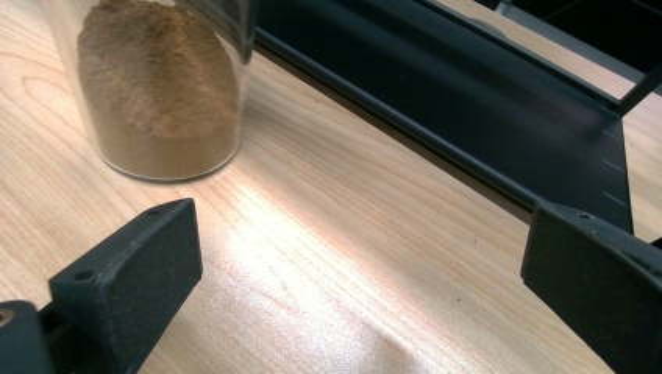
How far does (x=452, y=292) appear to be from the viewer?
175 millimetres

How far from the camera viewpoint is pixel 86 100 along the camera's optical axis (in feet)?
0.476

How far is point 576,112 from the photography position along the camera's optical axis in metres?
0.323

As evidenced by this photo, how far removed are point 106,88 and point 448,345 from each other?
18.5 cm

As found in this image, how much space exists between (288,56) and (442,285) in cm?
20.3

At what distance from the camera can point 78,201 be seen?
15.8 cm

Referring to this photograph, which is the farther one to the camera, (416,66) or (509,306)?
(416,66)

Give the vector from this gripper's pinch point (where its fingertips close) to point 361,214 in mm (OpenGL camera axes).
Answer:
(9, -9, -81)

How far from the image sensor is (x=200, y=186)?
180 mm

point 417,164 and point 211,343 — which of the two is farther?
point 417,164

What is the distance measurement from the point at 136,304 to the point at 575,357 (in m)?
0.200

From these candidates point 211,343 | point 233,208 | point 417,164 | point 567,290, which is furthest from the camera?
point 417,164

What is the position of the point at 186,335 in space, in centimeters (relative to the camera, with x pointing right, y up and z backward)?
(-5.6, -5.8, -13.2)

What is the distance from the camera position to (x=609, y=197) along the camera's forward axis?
0.242 meters

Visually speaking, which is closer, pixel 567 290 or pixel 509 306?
pixel 567 290

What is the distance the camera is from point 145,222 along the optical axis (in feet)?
0.247

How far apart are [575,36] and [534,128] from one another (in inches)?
39.55

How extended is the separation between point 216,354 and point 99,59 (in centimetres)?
12.2

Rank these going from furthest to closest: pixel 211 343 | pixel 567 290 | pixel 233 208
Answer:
1. pixel 233 208
2. pixel 211 343
3. pixel 567 290

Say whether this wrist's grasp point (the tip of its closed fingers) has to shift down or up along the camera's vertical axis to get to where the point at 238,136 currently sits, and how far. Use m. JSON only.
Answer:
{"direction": "up", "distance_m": 0.035}

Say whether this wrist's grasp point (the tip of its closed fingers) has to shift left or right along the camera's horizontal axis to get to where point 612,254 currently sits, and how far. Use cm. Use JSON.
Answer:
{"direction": "right", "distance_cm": 4.7}

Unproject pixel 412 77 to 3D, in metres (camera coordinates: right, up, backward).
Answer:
(0.069, 0.092, -0.284)

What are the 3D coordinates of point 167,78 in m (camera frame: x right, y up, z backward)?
(-0.066, 0.044, -0.136)

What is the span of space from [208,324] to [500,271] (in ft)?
0.510

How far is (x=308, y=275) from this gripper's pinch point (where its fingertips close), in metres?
0.064

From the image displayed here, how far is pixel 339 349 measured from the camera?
14.3 cm

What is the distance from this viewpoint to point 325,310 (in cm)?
15.3
